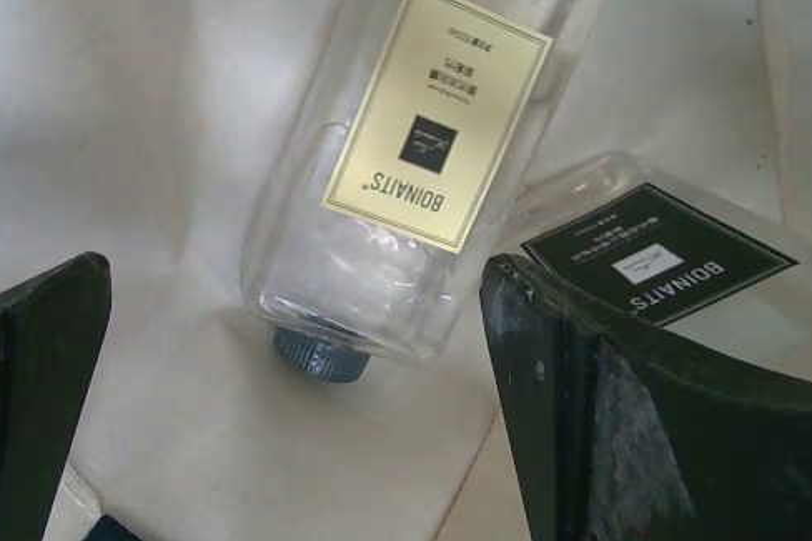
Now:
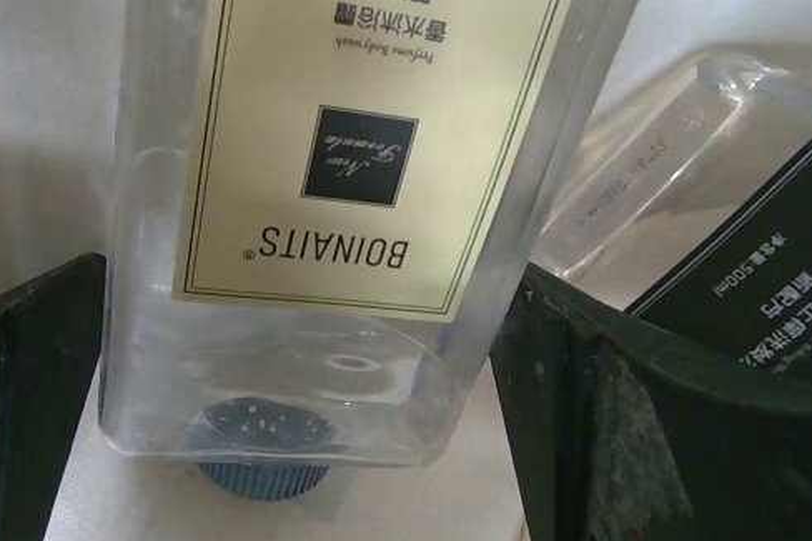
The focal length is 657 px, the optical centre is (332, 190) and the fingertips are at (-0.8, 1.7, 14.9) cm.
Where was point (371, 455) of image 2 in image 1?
[396, 345]
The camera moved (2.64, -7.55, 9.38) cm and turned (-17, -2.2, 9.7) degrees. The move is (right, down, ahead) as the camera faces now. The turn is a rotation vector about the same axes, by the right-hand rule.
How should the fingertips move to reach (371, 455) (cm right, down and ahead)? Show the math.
Same point in image 1: (396, 345)
Lens distortion: small
Corrected for the turn = (396, 345) rotated by (17, 2.2, -9.7) degrees = (428, 134)
Parallax in y = 134 - 455 = -321 px
Pixels from centre = 134 - 190 = -56 px
Depth = (focal length * move down - pixels from centre * move ahead) / parallax = (657 * (-7.55) - (-56) * 9.38) / (-321) = (-4960.35 - (-525.28)) / (-321) = -4435.07 / (-321) = 13.8 cm
Right of the camera = (x - centre x) * depth / focal length = (371 - 332) * 13.8 / 657 = 0.8 cm
Down from the camera = (y - centre y) * depth / focal length = (455 - 190) * 13.8 / 657 = 5.6 cm
Offset = (right, down, depth) - fingertips = (0.8, 5.6, 13.8) - (-0.8, 1.7, 14.9) = (1.6, 3.9, -1.1) cm
Between the fingers? maybe
